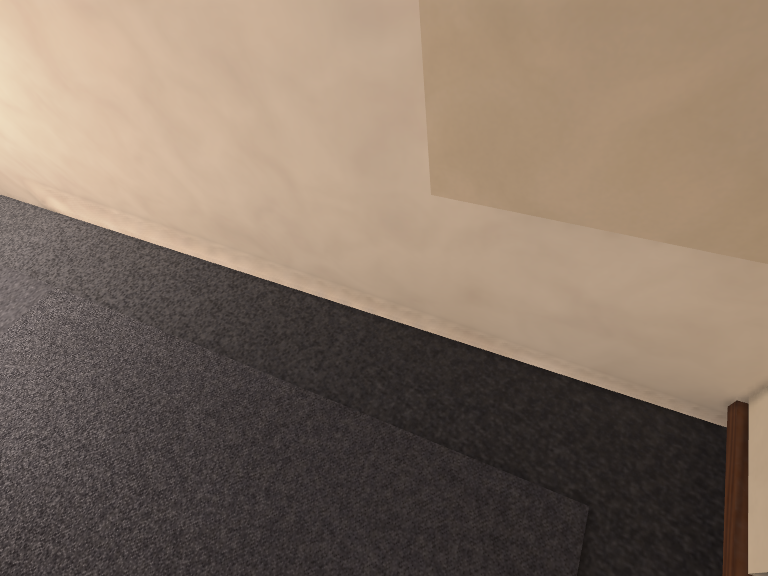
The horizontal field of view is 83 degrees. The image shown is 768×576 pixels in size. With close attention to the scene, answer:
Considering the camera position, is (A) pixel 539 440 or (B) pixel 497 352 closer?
(A) pixel 539 440

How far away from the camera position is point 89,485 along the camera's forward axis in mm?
2316

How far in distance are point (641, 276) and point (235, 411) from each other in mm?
2115

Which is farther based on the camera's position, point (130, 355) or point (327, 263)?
point (130, 355)

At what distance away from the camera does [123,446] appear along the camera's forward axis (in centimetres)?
241.7

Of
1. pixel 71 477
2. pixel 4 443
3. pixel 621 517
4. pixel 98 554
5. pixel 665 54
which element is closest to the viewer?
pixel 665 54

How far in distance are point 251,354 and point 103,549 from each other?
1174 mm

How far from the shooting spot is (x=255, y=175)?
2.06m

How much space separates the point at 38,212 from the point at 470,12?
4.28 meters

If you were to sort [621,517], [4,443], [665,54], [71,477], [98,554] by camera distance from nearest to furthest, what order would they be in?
[665,54] < [621,517] < [98,554] < [71,477] < [4,443]

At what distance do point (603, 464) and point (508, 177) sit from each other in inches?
60.20

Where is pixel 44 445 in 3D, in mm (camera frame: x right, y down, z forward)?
(-1955, 907, 2486)

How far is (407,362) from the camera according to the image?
2.50m

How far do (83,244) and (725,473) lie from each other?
14.499ft

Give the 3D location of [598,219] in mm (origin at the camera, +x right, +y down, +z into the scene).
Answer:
(661, -211, 1329)

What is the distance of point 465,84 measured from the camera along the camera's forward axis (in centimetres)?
116.2

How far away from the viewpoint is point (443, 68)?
3.781 feet

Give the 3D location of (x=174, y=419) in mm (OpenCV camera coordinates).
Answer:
(-1199, 752, 2470)

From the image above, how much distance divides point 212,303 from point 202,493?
1.22m

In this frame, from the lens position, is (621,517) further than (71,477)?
No

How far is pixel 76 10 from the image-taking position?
167.8 centimetres

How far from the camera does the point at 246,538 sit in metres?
2.06

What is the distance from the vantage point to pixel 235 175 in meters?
2.13
